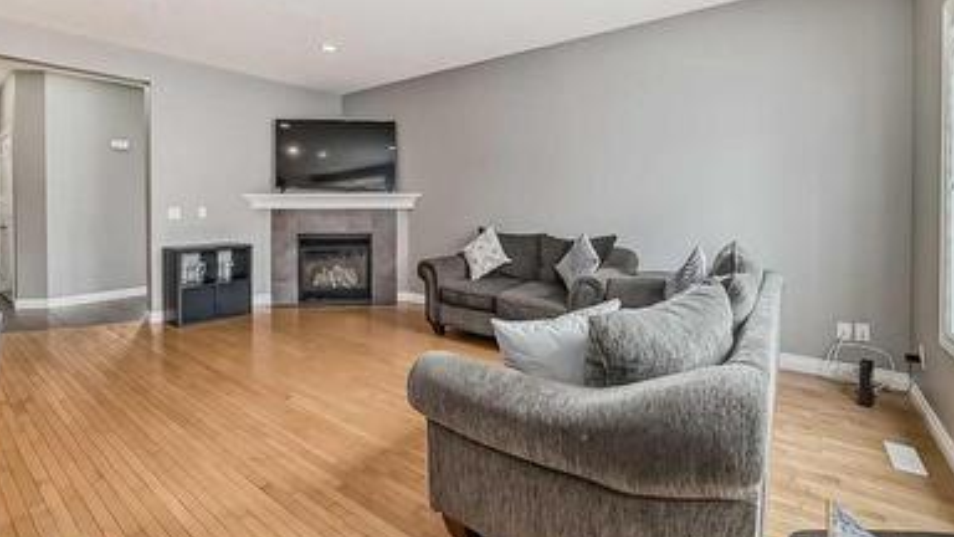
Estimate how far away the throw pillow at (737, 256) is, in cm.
249.6
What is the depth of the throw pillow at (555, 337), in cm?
155.7
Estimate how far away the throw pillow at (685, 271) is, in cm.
273.0
